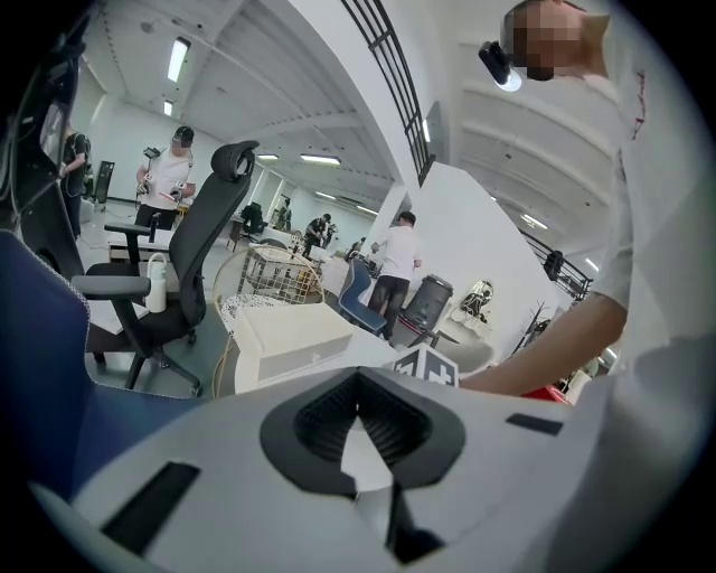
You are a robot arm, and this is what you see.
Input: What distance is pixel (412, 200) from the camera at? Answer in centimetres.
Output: approximately 344.2 centimetres
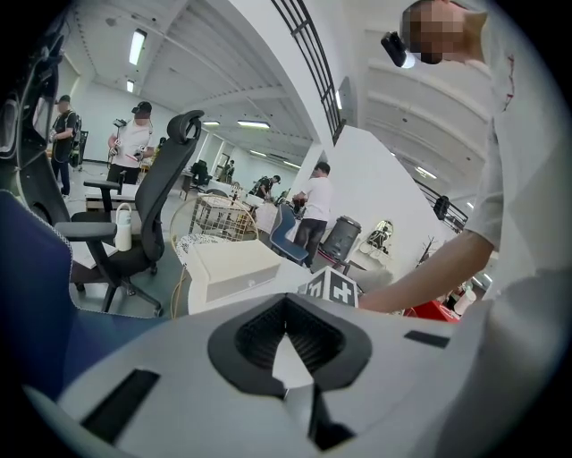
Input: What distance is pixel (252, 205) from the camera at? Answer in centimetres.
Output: approximately 279.5 centimetres
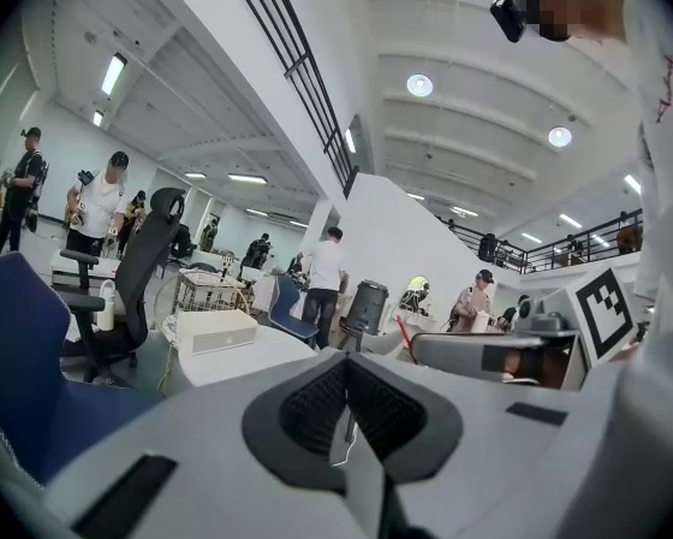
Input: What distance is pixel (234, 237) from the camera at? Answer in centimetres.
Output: approximately 548.4 centimetres
